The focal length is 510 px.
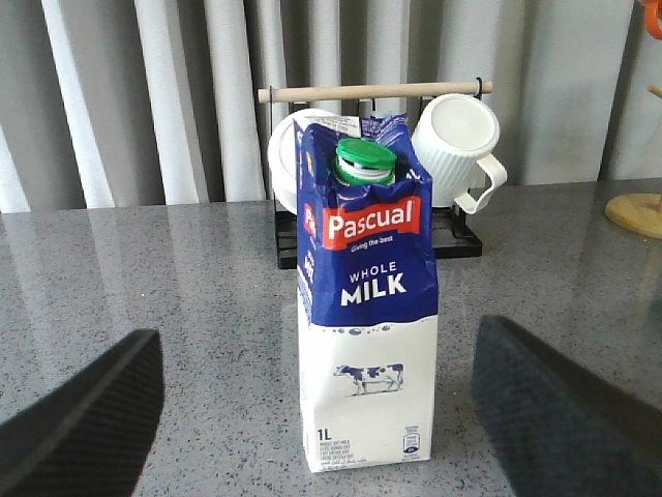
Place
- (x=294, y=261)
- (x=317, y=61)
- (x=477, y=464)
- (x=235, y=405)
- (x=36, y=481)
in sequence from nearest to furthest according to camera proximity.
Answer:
(x=36, y=481) < (x=477, y=464) < (x=235, y=405) < (x=294, y=261) < (x=317, y=61)

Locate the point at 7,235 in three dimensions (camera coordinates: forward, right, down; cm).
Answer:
(62.7, -39.4, 0.9)

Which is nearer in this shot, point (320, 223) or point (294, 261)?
point (320, 223)

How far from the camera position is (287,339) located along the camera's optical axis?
0.43 m

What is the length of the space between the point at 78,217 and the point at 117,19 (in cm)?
25.8

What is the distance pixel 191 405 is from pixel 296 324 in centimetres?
11.7

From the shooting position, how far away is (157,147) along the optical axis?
2.257 ft

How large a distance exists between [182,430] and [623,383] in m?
0.31

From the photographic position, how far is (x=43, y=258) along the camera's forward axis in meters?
0.57

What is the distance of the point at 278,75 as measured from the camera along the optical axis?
650 mm

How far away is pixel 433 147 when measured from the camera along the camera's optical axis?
479mm

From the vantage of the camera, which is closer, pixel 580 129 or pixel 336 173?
pixel 336 173

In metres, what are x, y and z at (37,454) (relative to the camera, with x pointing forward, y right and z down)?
(0.069, -0.039, 0.030)

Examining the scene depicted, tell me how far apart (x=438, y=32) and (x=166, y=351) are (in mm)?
517

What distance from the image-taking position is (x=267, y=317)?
458 mm

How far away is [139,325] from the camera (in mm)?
451

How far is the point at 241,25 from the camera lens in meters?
0.63

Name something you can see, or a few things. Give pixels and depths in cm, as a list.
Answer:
- upright milk [364, 300]: 25.3 cm
